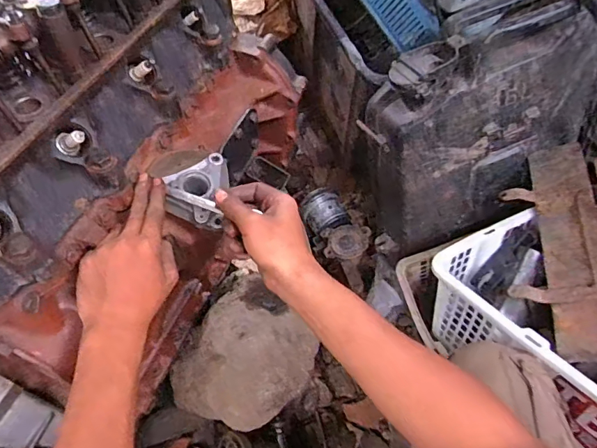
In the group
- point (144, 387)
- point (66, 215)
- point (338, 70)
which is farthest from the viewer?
point (338, 70)

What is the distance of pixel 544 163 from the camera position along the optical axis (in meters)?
0.694

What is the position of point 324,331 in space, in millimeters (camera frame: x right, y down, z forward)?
(25, 103, 424)

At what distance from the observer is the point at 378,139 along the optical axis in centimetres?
66.2

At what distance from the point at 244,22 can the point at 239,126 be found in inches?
18.85

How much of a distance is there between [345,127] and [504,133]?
1.104ft

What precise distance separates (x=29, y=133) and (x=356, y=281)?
586 millimetres

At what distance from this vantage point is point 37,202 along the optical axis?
1.297ft

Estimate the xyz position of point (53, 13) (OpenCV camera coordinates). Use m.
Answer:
(-0.207, -0.177, 0.376)

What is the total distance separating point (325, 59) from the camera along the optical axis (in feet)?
2.821

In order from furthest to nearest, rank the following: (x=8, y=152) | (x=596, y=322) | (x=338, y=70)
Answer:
(x=338, y=70), (x=596, y=322), (x=8, y=152)

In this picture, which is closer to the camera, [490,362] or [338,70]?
[490,362]

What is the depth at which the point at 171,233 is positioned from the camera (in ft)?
1.688

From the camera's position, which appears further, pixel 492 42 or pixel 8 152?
pixel 492 42

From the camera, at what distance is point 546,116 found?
66.0 centimetres

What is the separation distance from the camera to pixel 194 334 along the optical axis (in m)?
0.710

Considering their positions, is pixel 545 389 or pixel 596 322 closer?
pixel 545 389

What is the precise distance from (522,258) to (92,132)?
56.0 centimetres

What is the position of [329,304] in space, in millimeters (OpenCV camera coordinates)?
(28, 75, 413)

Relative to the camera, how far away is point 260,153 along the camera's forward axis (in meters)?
0.710

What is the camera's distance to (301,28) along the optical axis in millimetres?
918

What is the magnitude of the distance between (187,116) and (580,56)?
1.757ft
